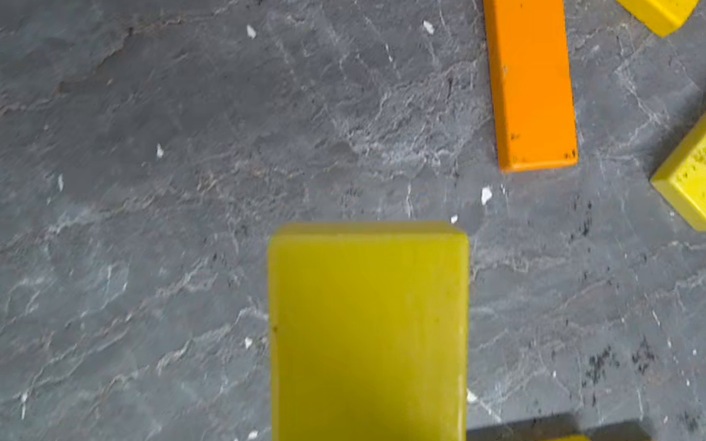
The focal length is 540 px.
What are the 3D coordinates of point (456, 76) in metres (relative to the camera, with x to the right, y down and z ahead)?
(0.043, -0.055, 0.221)

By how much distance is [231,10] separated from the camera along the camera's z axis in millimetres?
219

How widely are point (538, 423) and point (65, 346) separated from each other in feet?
0.628

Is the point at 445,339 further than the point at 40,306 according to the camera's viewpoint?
No

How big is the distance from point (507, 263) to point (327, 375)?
0.161 meters

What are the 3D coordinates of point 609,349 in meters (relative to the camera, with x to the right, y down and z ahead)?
(0.108, 0.051, 0.223)

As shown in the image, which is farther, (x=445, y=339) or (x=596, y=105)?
(x=596, y=105)

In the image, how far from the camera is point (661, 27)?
21.8 cm

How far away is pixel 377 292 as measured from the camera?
0.075 meters

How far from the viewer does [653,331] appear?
0.735ft

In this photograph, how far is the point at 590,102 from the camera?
0.224 meters

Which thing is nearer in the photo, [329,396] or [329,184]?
[329,396]

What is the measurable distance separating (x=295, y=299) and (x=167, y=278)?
0.515 ft

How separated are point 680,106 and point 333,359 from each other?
21.6cm

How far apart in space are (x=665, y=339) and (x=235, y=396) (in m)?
0.180

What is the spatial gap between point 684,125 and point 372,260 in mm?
209

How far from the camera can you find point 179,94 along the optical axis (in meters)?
0.218

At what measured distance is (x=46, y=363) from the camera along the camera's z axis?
8.50 inches

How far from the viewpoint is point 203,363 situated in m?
0.218

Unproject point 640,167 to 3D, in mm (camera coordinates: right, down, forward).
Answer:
(121, -21, 225)

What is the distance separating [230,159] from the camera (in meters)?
0.219
